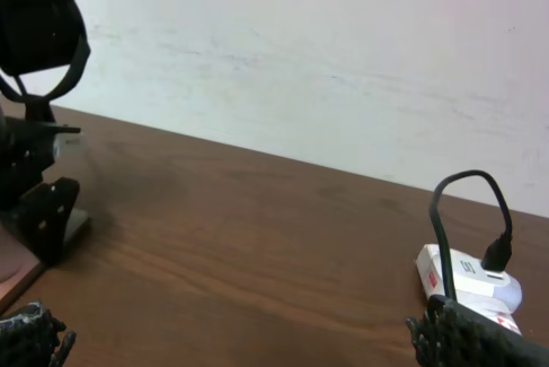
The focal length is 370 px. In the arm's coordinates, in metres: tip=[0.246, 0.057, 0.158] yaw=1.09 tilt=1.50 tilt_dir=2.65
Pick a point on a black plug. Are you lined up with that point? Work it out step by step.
Black plug: at (498, 252)
Going straight down, the gripper lands: below the image
Gap right in the image ≈ 0.240 m
Gap up in the image ≈ 0.185 m
Image right, in the arm's axes = (cos(yaw), sin(yaw)) = (cos(1.09), sin(1.09)) = (0.462, 0.887)
Image up, in the arm's axes = (-sin(yaw), cos(yaw)) = (-0.887, 0.462)
Move = gap right × image right + gap up × image up = 0.240 × (0.462, 0.887) + 0.185 × (-0.887, 0.462) = (-0.053, 0.298) m
Goal = tip + move = (0.246, 0.057) + (-0.053, 0.298) = (0.193, 0.355) m
Distance to move = √((-0.053)² + 0.298²) = 0.303 m
Lined up (within 0.02 m)? 0.303 ≥ 0.02, so no
